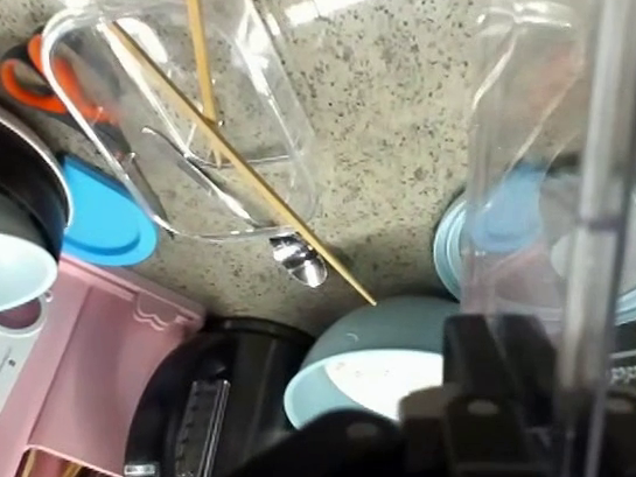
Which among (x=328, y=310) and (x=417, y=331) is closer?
(x=417, y=331)

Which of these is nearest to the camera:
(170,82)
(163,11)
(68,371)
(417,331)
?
(163,11)

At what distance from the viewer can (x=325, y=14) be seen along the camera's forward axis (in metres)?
0.53

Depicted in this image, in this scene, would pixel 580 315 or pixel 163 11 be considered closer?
pixel 580 315

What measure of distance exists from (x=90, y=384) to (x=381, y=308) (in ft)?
0.84

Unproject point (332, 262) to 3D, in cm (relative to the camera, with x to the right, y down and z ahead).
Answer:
(1.2, 2.1, 71.5)

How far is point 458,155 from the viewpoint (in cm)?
59.3

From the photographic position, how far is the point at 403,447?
122 mm

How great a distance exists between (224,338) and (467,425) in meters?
0.67

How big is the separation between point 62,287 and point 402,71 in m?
0.37

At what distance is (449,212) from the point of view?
0.63 meters

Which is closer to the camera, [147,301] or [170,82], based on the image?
[170,82]

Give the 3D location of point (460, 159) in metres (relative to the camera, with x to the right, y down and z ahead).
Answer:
(0.099, -0.055, 0.596)

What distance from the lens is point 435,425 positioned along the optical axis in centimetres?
12.3

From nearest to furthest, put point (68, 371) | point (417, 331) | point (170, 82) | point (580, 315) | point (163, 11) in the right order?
point (580, 315)
point (163, 11)
point (170, 82)
point (417, 331)
point (68, 371)

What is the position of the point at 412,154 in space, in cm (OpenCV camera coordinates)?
(6.6, -5.8, 60.1)

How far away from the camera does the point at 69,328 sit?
733mm

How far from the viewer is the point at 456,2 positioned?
19.81 inches

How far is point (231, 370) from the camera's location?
766 mm

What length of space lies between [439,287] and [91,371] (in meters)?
0.30

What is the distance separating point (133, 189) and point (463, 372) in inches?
21.80

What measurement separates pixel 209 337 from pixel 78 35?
12.39 inches

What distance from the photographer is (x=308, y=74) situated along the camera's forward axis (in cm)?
56.4
